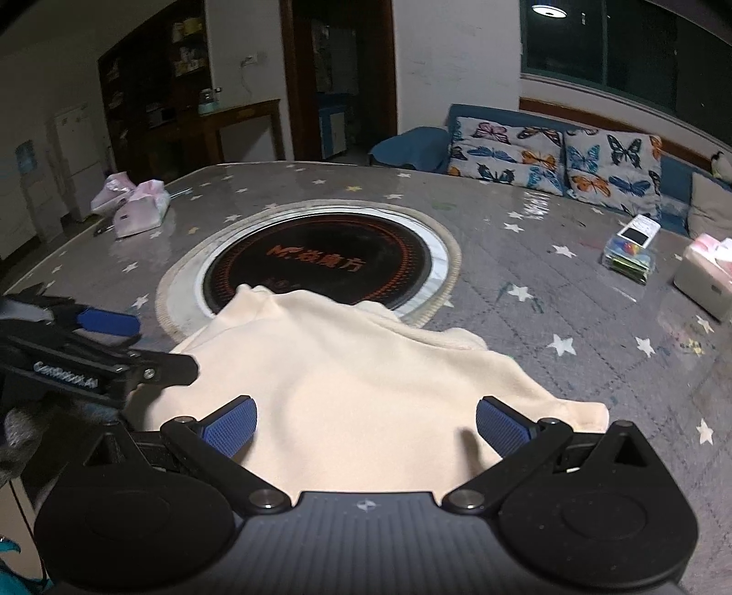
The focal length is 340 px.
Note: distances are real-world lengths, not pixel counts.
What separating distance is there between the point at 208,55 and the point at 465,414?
3.333 m

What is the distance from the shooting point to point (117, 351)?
13.7 centimetres

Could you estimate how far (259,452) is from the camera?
5.73 inches

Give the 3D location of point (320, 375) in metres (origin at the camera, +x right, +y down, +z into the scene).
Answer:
(-0.026, 0.033, 0.186)

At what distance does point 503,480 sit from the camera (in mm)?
61

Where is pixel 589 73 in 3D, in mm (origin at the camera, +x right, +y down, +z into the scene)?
(1691, -1842, 1656)

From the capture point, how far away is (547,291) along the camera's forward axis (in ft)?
0.906

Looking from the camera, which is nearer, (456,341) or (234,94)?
(456,341)

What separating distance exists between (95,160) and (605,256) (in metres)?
4.724

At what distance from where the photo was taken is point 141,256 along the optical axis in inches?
14.96

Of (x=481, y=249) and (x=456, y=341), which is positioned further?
(x=481, y=249)

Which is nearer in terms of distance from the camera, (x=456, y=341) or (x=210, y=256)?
(x=456, y=341)

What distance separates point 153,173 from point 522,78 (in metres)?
3.404

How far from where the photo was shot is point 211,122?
1750 mm

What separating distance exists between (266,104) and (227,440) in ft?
8.745

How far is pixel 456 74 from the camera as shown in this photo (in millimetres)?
1630

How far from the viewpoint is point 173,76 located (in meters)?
2.376

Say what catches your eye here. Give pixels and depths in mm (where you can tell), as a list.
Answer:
- clear box (633, 247)
- white tissue box (706, 275)
- garment (357, 389): 181 mm
